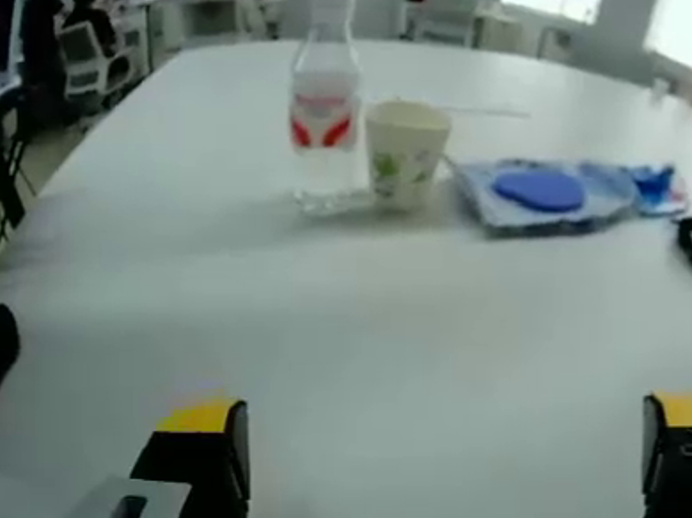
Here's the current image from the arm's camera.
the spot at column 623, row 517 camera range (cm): 12.5
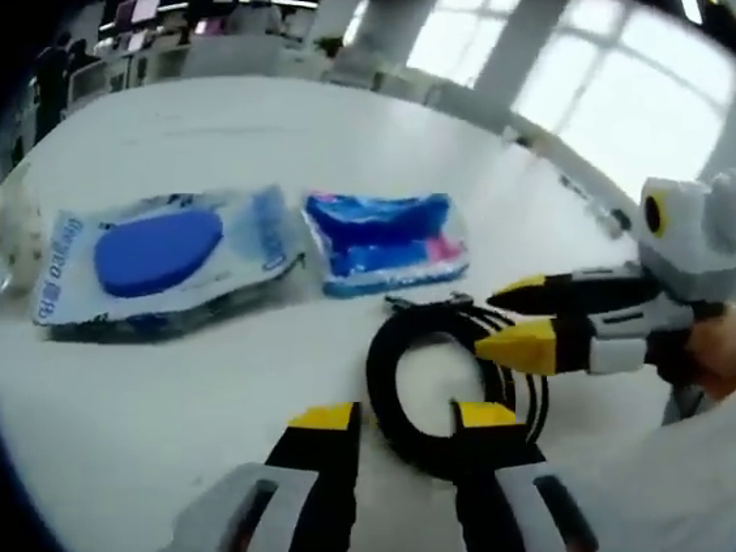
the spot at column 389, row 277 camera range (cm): 20.1
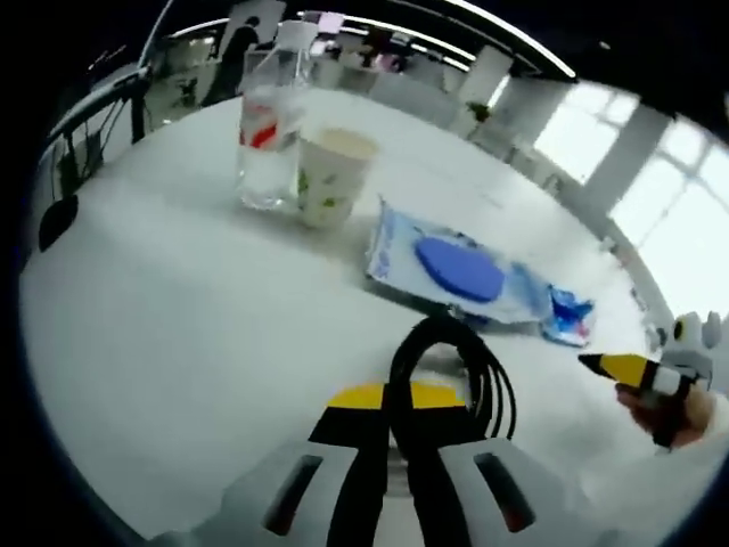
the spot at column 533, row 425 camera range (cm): 16.5
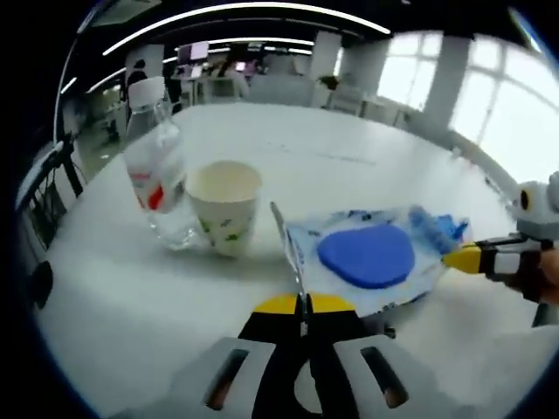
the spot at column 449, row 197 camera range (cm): 38.9
